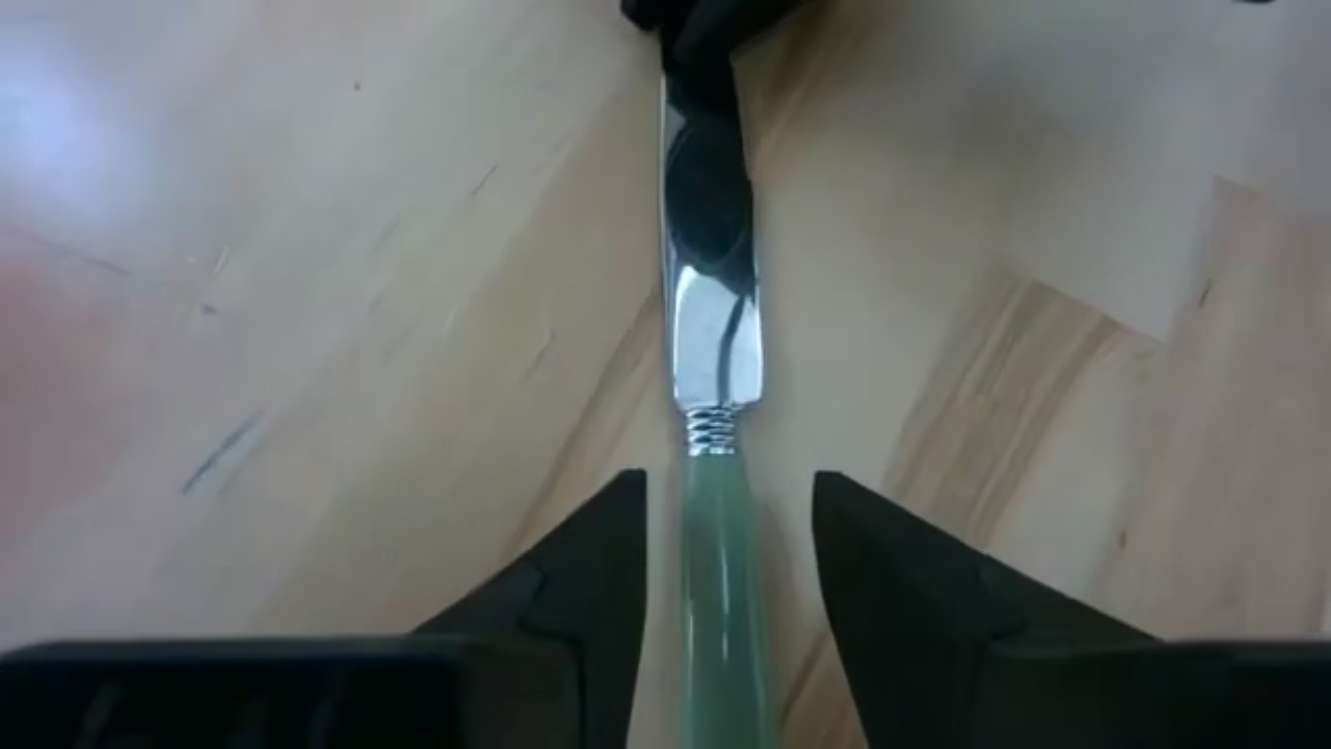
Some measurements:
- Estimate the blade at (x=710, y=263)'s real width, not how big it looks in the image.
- 1.8 cm
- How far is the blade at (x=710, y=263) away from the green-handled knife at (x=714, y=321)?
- 1.2 cm
